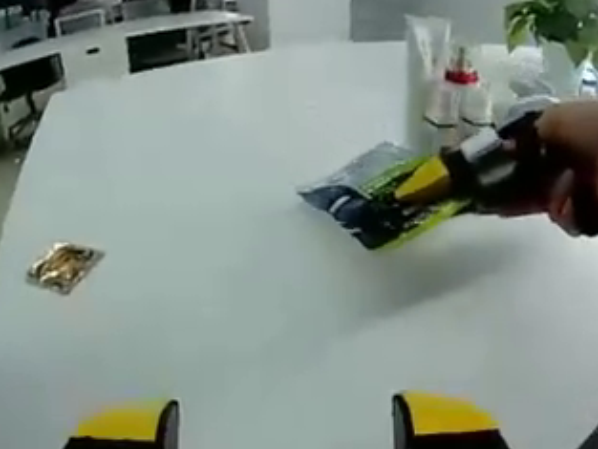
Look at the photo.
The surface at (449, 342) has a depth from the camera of 26.4 cm.
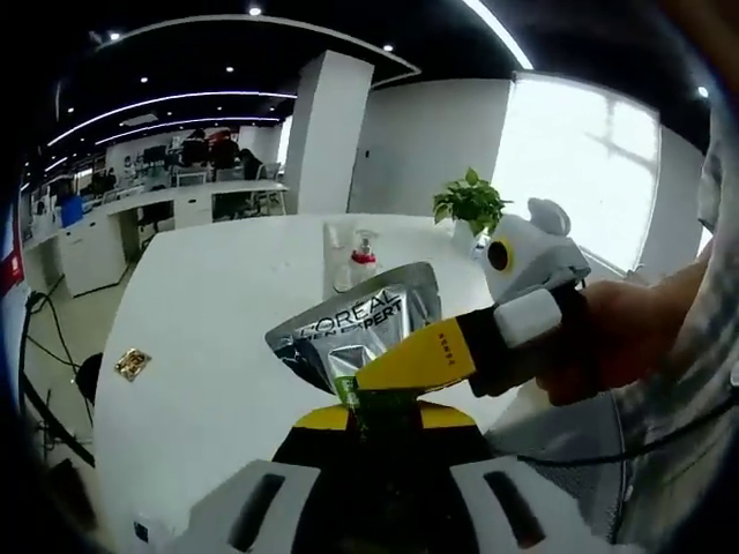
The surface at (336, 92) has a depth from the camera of 205.5 cm.
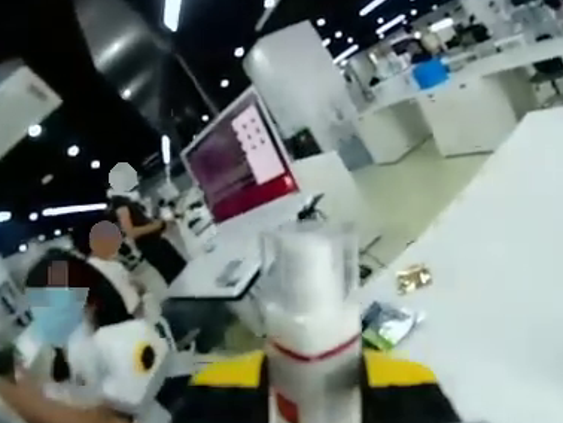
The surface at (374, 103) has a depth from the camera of 346.3 cm.
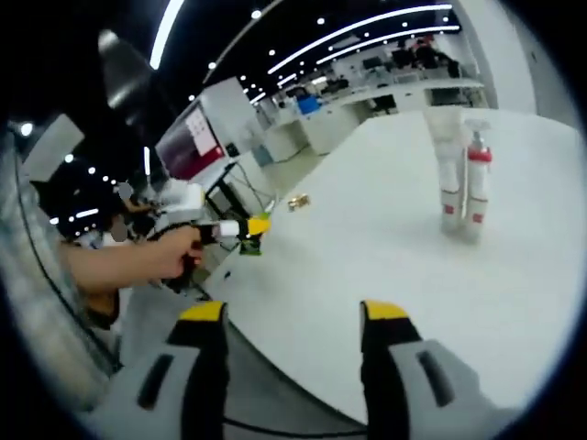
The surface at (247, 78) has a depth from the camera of 424.6 cm.
